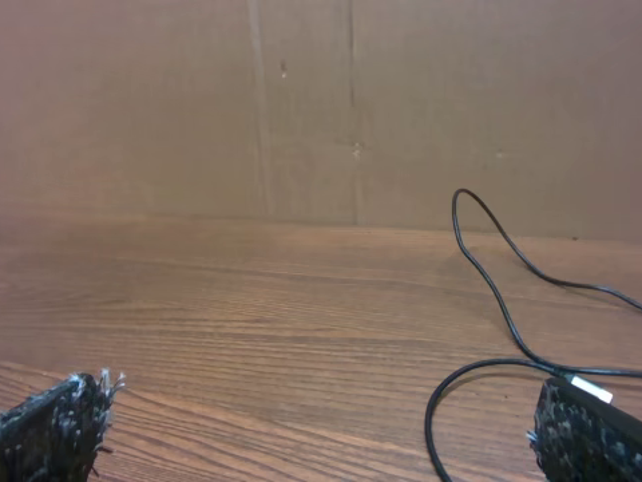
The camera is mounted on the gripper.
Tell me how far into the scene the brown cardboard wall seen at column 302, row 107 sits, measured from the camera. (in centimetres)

From the viewpoint of this photo, the brown cardboard wall seen at column 302, row 107 is 61.5 centimetres away.

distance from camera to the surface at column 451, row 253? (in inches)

The distance between the lens and the surface at column 451, row 253 is 21.8 inches.

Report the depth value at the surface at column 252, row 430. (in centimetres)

The depth of the surface at column 252, row 430 is 32.3 centimetres.

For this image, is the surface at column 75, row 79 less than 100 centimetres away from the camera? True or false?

true

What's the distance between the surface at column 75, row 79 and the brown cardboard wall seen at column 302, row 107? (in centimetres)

The distance from the surface at column 75, row 79 to the brown cardboard wall seen at column 302, row 107 is 40.2 centimetres.

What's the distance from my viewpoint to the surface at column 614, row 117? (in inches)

The depth of the surface at column 614, row 117 is 19.7 inches.

